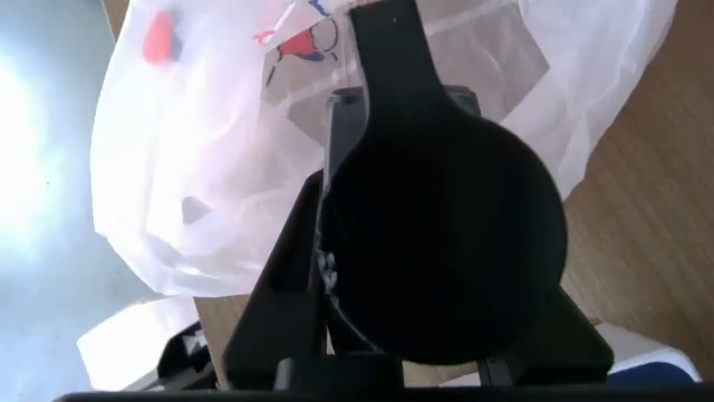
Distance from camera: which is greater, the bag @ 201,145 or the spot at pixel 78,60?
The spot at pixel 78,60
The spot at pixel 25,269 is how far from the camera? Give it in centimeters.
117.9 centimeters
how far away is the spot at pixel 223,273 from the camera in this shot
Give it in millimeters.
177 millimeters
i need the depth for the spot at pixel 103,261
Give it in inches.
45.3 inches
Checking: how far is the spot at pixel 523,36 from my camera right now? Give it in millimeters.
243 millimeters
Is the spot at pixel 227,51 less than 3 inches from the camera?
No
